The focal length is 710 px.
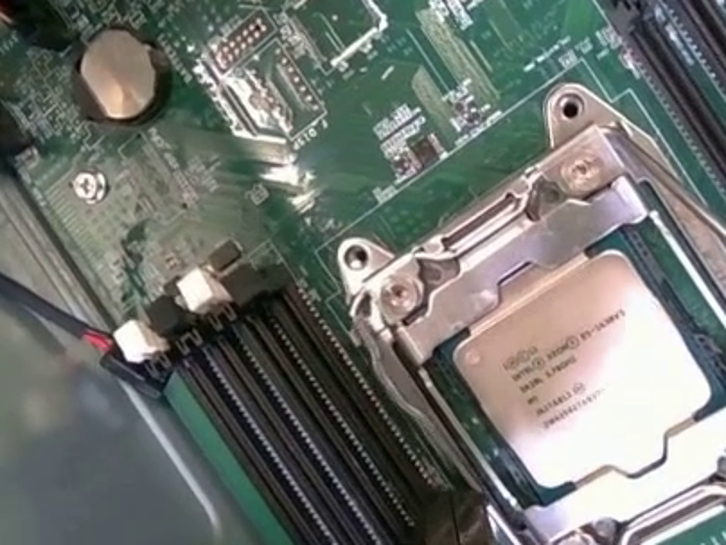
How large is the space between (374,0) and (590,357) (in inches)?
3.54

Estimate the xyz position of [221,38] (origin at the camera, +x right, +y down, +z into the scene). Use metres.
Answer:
(-0.032, -0.054, 0.169)

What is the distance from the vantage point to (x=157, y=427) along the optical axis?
0.176 metres

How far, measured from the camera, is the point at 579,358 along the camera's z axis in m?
0.147

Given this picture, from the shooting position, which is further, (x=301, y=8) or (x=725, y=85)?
(x=301, y=8)

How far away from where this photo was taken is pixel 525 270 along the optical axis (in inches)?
5.87

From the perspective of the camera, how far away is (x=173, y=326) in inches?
6.22

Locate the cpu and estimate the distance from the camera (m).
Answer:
[584,375], 0.147 m

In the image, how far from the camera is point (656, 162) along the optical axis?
142 millimetres

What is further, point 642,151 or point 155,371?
point 155,371

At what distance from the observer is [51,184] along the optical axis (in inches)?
7.27

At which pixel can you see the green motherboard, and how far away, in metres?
(362, 103), 0.162 metres

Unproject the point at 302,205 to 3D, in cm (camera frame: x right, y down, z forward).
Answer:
(-1.4, -1.5, 16.8)

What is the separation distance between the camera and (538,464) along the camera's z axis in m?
0.151

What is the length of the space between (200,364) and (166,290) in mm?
22

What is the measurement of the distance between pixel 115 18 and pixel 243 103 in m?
0.038

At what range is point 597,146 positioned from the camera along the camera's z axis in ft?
0.472

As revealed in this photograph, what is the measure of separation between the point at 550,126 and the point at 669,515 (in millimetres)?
88
